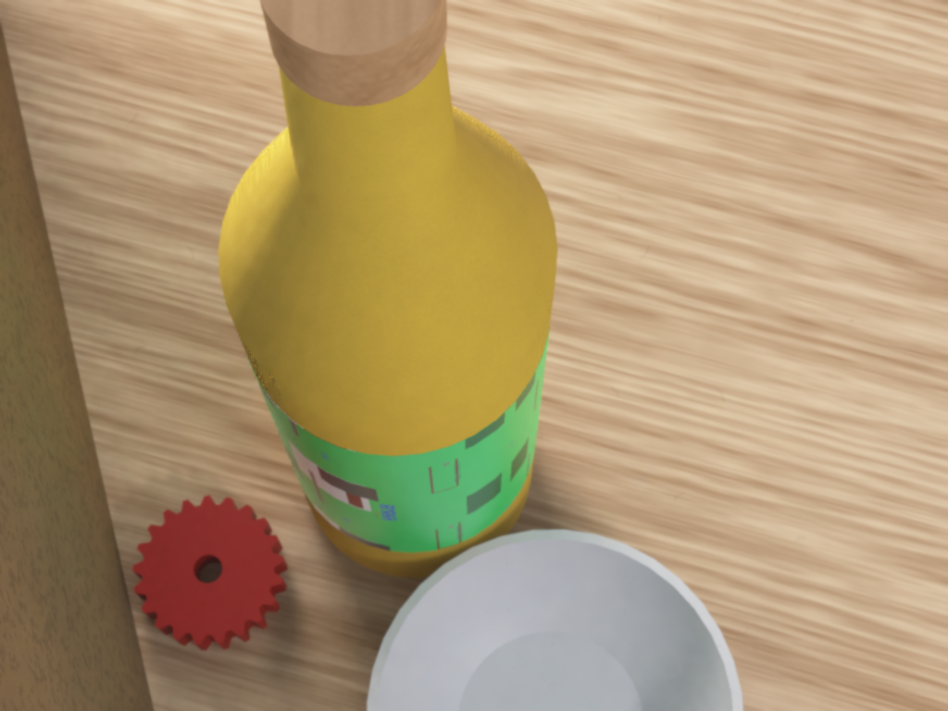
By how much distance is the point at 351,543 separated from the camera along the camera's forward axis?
1.663ft

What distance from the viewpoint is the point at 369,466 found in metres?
0.401

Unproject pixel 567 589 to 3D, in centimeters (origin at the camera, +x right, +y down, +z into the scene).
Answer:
(3.0, 7.3, 51.8)

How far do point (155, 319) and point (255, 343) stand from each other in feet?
0.695

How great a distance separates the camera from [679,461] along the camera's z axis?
0.545 m

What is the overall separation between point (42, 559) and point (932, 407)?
298 mm

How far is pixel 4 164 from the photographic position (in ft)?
1.703

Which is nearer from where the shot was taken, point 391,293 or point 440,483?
point 391,293

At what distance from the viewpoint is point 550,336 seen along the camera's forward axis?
1.836ft

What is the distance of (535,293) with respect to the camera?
35.9cm

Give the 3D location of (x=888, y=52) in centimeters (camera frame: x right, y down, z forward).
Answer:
(14.9, -10.9, 59.4)

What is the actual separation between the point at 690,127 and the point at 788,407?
10.8 cm

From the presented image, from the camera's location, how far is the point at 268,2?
0.258 meters

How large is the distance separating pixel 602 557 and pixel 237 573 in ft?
0.378

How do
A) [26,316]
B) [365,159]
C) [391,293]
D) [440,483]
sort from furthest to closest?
[26,316]
[440,483]
[391,293]
[365,159]

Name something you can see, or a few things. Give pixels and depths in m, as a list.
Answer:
- gear [221, 597]: 0.518 m

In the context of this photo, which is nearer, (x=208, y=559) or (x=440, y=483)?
(x=440, y=483)

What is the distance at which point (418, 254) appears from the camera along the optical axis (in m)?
0.324
